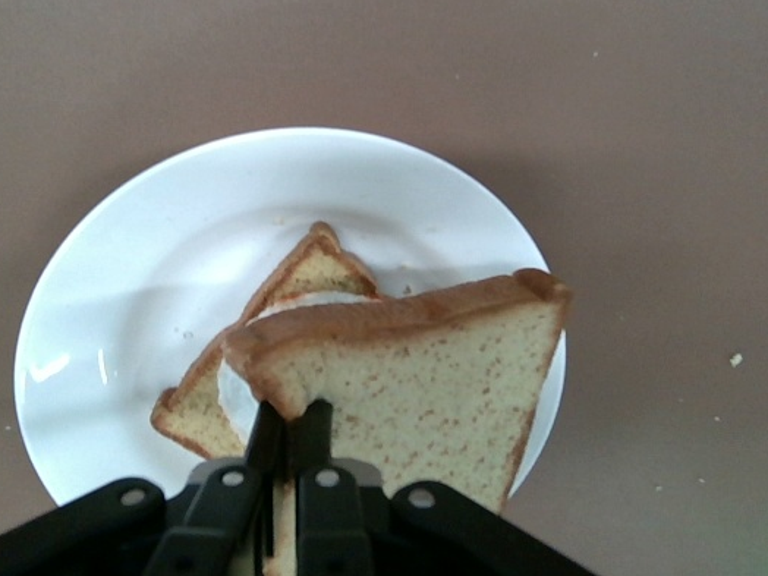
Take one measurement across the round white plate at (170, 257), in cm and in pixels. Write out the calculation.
True size: about 18.8 cm
Opposite edges: (17, 418), (442, 160)
Size in pixels = sqrt((442 - 17)^2 + (418 - 160)^2) = 497 px
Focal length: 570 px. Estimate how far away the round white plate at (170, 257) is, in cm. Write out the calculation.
Distance from the camera = focal length * true size / size in pixels = 570 * 18.8 / 497 = 21.6 cm
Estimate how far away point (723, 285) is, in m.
0.281
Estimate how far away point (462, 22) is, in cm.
22.6
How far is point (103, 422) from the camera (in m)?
0.236
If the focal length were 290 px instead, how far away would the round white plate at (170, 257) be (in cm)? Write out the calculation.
Distance from the camera = focal length * true size / size in pixels = 290 * 18.8 / 497 = 11.0 cm
